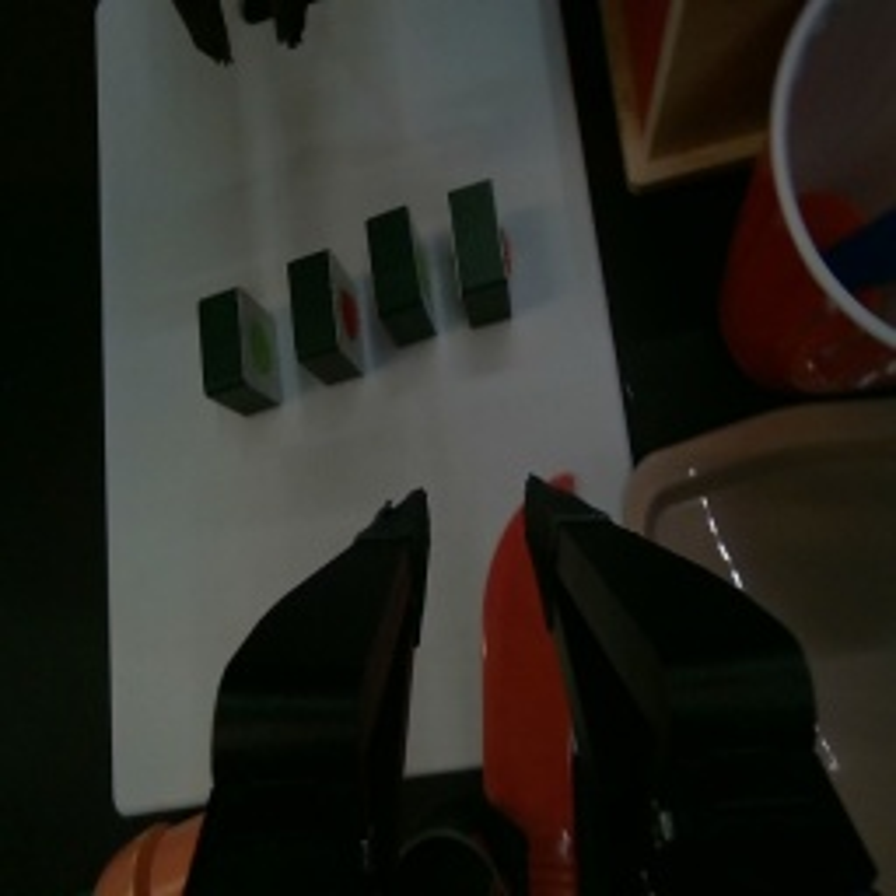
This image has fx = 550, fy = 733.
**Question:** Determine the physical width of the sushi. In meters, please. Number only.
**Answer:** 0.020

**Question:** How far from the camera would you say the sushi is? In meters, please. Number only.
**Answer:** 0.240

